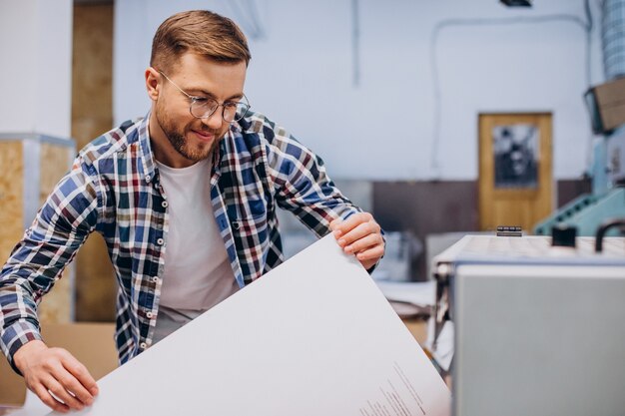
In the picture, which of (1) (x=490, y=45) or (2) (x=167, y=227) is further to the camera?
(1) (x=490, y=45)

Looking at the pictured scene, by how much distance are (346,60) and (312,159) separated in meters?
3.75

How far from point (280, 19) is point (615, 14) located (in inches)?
101

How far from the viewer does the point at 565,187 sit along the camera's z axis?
15.3 feet

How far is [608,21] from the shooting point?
4.20 m

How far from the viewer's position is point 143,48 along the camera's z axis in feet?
16.0

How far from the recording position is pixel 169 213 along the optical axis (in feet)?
3.87

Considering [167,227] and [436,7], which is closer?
[167,227]

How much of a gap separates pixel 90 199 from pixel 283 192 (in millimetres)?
380

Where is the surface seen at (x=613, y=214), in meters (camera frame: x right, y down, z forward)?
(1.19, 0.03, 2.26)

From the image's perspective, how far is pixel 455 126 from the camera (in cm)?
471

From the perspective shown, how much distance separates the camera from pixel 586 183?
462cm

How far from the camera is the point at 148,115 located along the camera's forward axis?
1231 mm

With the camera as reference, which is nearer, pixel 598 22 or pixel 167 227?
pixel 167 227

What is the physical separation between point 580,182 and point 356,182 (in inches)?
71.5

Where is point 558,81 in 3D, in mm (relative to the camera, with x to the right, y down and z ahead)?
(2013, -1037, 4664)

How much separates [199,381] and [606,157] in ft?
8.17

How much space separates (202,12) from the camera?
1.12 meters

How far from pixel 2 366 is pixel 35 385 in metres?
0.80

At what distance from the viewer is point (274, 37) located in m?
4.80

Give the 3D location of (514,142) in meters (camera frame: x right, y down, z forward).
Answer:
(1.67, -0.54, 4.70)

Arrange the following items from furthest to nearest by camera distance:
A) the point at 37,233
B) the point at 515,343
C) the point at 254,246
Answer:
the point at 254,246 → the point at 37,233 → the point at 515,343

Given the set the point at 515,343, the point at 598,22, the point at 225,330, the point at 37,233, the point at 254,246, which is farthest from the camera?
the point at 598,22
